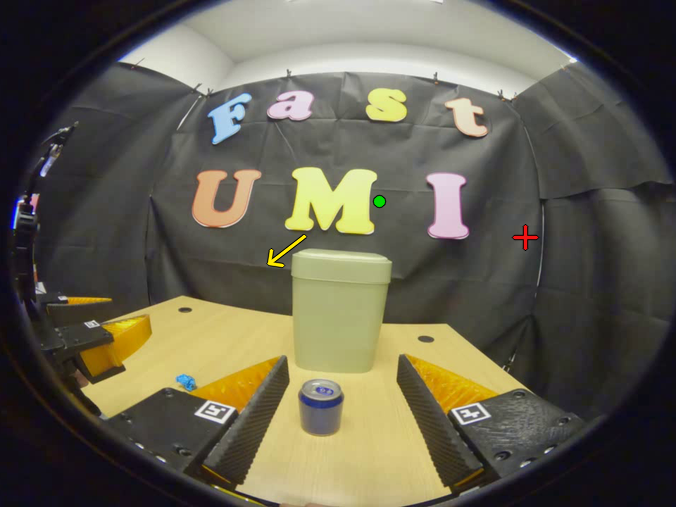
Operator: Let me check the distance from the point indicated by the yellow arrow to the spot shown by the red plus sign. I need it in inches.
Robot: I get 42.6 inches.
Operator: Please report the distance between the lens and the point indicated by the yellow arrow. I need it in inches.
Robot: Depth: 33.8 inches.
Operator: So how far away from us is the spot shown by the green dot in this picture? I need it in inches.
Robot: Depth: 33.5 inches.
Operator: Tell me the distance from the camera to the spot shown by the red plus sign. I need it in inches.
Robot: It's roughly 27.8 inches from the lens.
